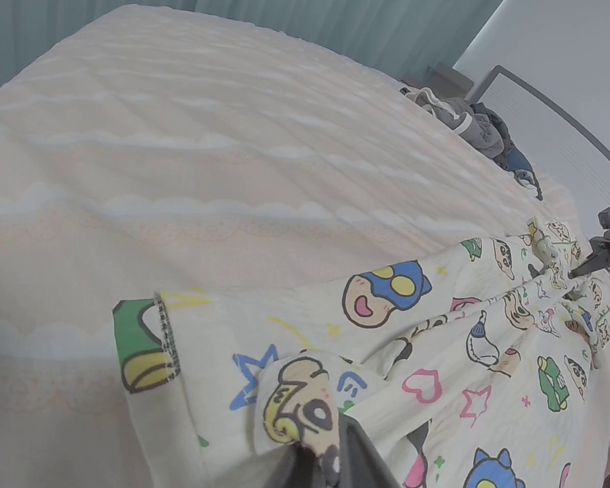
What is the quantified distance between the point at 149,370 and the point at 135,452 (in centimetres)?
3.0

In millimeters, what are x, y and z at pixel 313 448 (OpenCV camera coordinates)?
(1, 60, 64)

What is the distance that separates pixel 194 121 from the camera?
0.212 meters

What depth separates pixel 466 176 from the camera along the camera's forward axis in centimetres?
42.5

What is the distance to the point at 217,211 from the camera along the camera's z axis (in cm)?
14.9

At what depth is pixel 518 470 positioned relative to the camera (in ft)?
0.259

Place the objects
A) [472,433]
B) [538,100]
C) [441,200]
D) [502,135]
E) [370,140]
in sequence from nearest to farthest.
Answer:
[472,433] → [441,200] → [370,140] → [502,135] → [538,100]

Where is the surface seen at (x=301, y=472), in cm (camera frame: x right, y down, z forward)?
(-0.2, 6.4, 5.8)

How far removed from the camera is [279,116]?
10.77 inches

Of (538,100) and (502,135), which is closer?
(502,135)

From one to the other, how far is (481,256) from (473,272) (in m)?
0.032

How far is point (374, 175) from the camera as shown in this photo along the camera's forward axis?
256 mm

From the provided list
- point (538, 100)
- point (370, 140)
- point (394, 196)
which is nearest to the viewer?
point (394, 196)

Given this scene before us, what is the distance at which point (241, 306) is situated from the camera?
0.374 ft

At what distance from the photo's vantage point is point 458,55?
1.593 meters

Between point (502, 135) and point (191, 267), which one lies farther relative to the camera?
point (502, 135)

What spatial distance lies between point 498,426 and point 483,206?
346mm

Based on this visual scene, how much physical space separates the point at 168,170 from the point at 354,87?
1.633ft

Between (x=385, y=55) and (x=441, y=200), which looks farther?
(x=385, y=55)

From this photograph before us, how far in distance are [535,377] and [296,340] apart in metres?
0.173

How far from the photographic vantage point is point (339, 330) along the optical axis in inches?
4.88

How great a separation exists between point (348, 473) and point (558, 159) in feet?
6.076

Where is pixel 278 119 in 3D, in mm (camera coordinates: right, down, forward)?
(-28, -131, 268)
